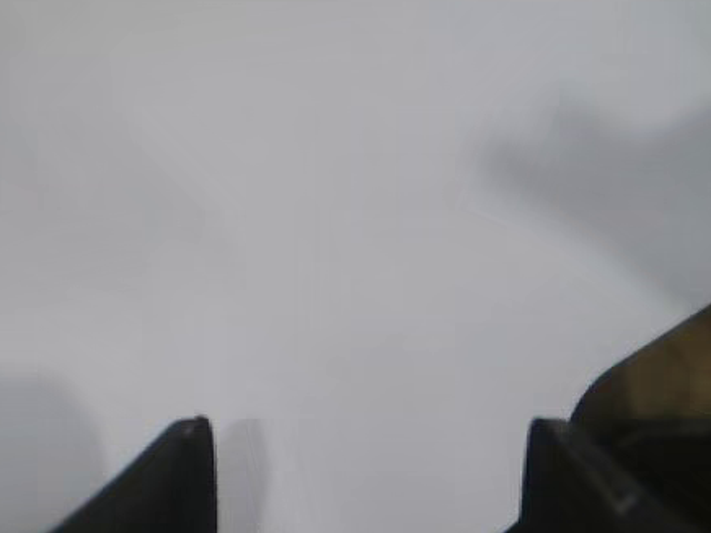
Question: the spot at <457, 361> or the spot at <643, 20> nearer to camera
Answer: the spot at <457, 361>

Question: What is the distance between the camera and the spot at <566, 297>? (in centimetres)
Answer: 28.2 cm

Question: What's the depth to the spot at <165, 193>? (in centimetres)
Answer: 29.1 cm

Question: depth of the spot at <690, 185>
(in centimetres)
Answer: 29.9 cm

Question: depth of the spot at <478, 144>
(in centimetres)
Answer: 30.2 cm

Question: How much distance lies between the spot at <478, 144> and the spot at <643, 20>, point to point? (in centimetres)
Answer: 9.0 cm

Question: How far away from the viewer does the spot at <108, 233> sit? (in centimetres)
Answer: 28.5 cm

